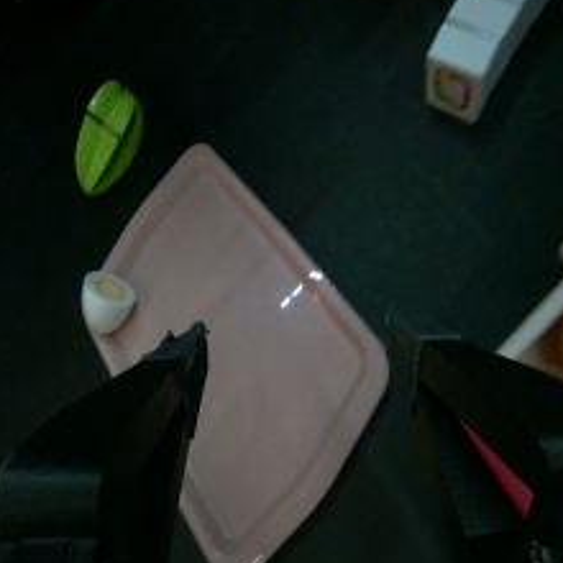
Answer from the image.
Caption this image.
A robot gripper hovers over a pink tray on a dark surface, with toy food nearby.
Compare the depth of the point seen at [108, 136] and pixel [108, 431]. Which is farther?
point seen at [108, 136]
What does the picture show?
A dim view past two black gripper fingers shows a pale pink tray with a toy egg half at its edge, a green toy vegetable, and a white block with a colourful end.
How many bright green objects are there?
Just one
